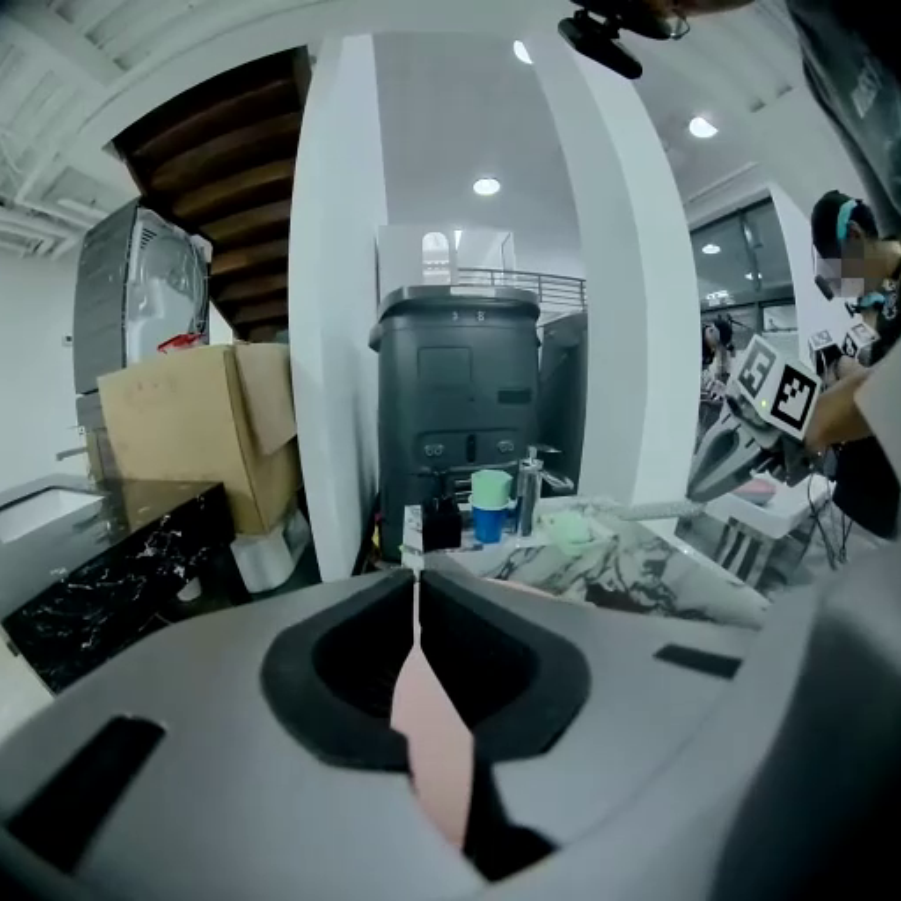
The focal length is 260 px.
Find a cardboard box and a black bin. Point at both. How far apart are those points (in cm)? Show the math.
Cardboard box: at (197, 430), depth ~ 51.2 cm
Black bin: at (460, 395), depth ~ 78.4 cm
Difference across the image ~ 64.6 cm
Depth difference = 78.4 - 51.2 = 27.2 cm
Distance = sqrt(difference across the image**2 + depth difference**2) = sqrt(64.6**2 + 27.2**2) = 70.1 cm
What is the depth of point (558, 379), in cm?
103.2
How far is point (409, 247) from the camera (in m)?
1.621
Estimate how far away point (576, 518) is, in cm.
46.7
